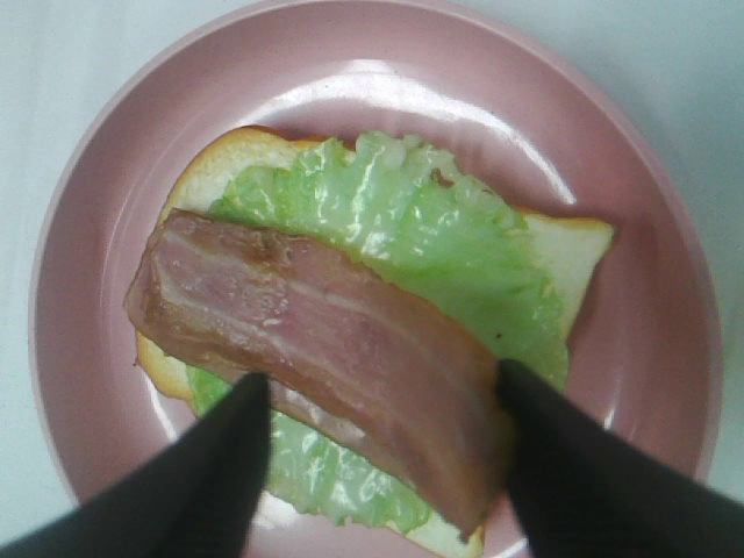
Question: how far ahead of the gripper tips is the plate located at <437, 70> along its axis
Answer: Roughly 3.3 inches.

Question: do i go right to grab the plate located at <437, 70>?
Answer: Yes.

